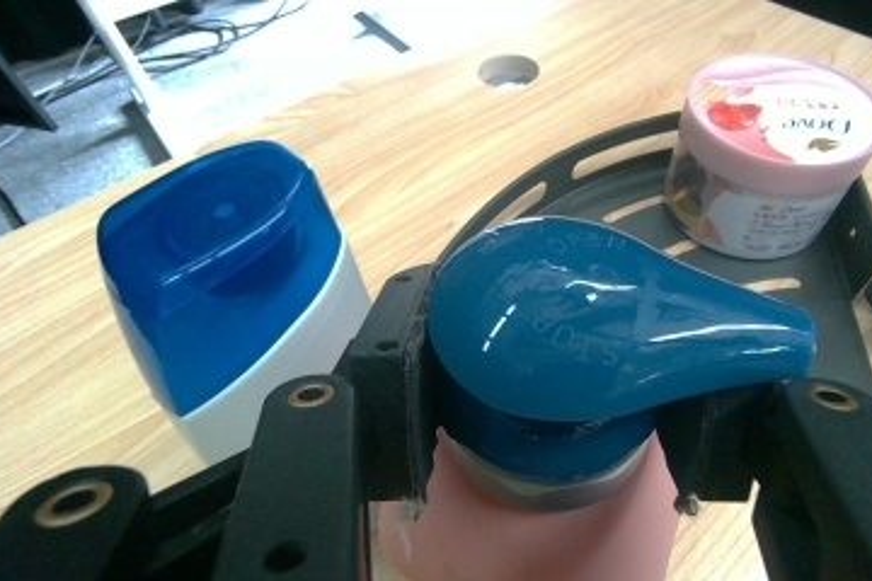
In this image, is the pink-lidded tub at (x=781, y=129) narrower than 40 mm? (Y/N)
N
